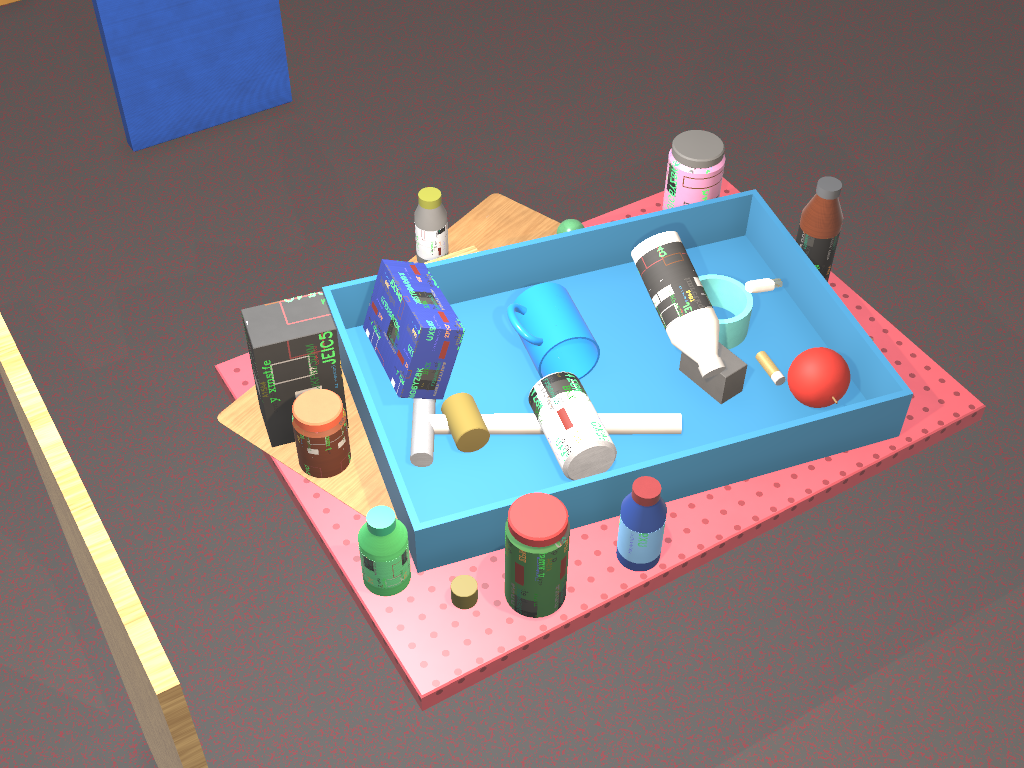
the can at pixel (572, 426) distance from viewpoint - 1.48 meters.
the box at pixel (291, 357) camera range - 1.45 meters.
shallower of the bottle at pixel (821, 225) and the surface at (867, 242) - The bottle at pixel (821, 225).
Euclidean the can at pixel (572, 426)–the surface at (426, 442) - 0.17 meters.
